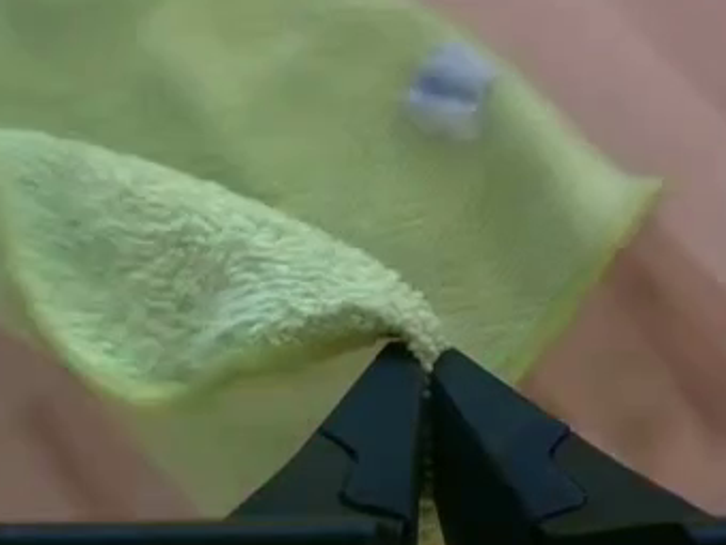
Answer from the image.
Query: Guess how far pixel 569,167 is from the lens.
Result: About 18.5 cm.
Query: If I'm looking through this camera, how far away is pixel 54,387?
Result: About 21.4 cm.
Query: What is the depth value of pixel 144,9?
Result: About 20.4 cm.
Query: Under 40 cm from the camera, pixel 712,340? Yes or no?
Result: Yes.
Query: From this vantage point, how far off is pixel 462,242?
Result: About 18.9 cm.
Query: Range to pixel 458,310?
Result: About 18.8 cm.
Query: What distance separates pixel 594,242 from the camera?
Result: About 18.5 cm.
